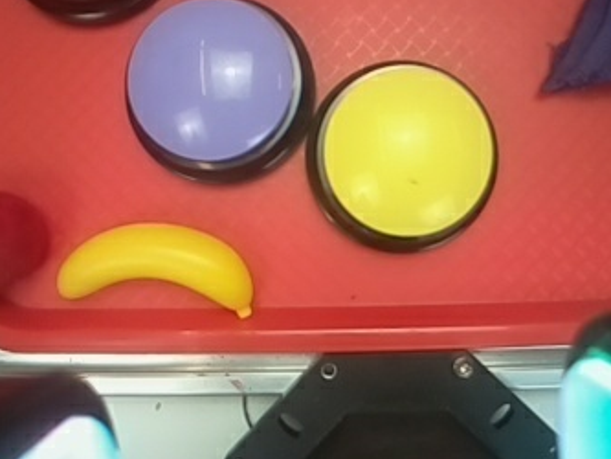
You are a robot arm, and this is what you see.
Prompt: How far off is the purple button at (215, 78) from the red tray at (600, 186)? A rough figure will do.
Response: Roughly 183 mm in a straight line.

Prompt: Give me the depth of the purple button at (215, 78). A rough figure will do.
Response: 252 mm.

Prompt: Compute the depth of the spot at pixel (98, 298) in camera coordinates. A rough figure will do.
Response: Close to 286 mm.

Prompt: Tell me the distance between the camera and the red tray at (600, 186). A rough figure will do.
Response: Depth: 274 mm.

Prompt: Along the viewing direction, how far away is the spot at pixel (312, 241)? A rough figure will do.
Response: Estimated at 281 mm.

